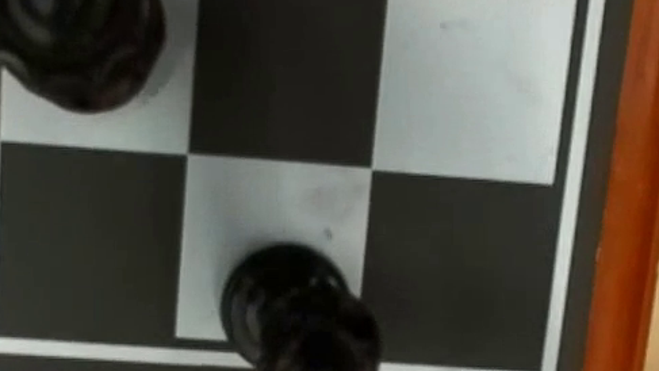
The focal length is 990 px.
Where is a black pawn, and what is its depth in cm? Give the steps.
Pixel: (302, 325)
Edge pixels: (252, 367), (349, 289)
Span in pixels = √((349 - 252)² + (367 - 289)²) = 124 px
True span ≈ 2.3 cm
Distance = focal length × true span / span in pixels = 990 × 2.3 / 124 = 18.4 cm
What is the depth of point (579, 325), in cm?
22.5
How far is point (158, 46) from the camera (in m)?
0.191
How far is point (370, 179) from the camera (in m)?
0.217
